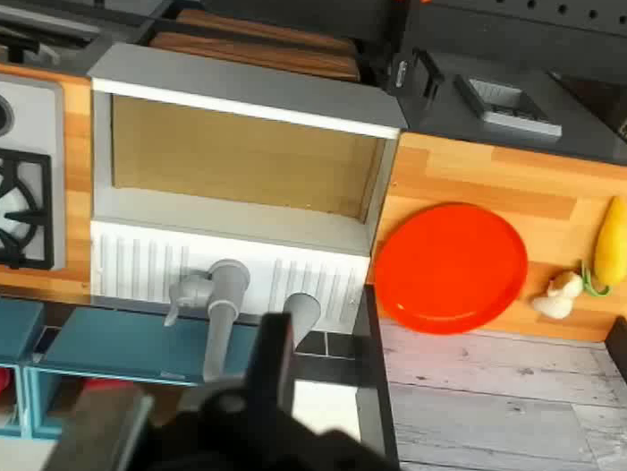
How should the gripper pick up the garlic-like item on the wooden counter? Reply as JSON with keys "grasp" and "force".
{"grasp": "pinch across the rounded bulb from above, keeping clear of the item beside it", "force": "light"}

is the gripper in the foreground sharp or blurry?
Blurry and dark

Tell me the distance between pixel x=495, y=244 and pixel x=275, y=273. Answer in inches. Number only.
10.5

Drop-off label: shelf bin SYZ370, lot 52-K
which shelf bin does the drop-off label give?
SYZ370

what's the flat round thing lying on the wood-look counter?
It's a plate.

